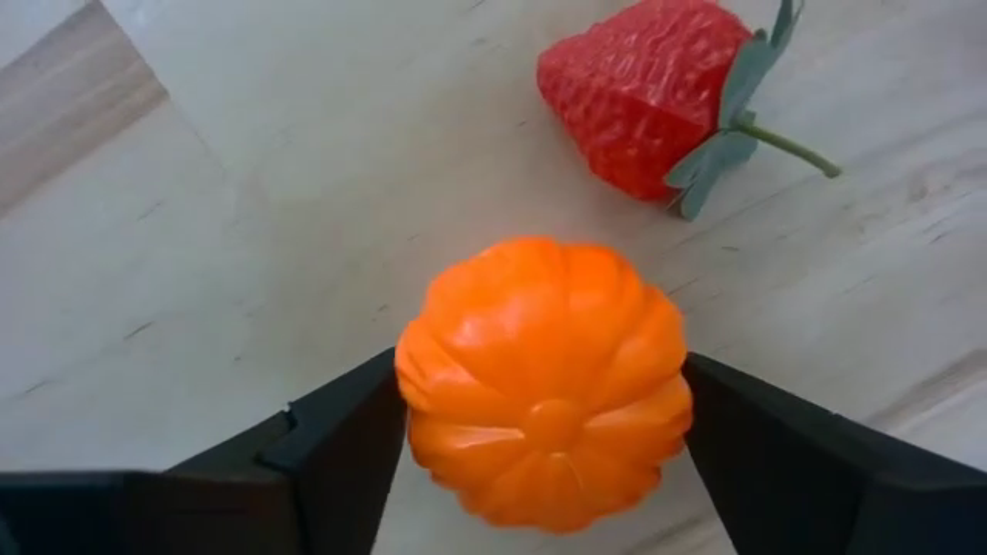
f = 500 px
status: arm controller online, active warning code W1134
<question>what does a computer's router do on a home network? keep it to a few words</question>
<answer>passes data between devices and the internet</answer>
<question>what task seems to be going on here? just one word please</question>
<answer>grasping</answer>
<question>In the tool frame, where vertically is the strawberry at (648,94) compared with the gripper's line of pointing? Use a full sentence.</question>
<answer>Aligning the fingers with the strawberry at (648,94), as seen in the wrist camera, takes a vertical move of 56 mm up.</answer>
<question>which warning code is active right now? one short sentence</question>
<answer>the active warning code is W1134.</answer>
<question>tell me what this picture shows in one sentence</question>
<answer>an orange pumpkin sits between two black gripper fingers on a pale wood-look surface, with a red strawberry nearby.</answer>
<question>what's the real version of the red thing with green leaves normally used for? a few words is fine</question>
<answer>eating as a fruit</answer>
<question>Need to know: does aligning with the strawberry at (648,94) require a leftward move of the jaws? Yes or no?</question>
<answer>no</answer>
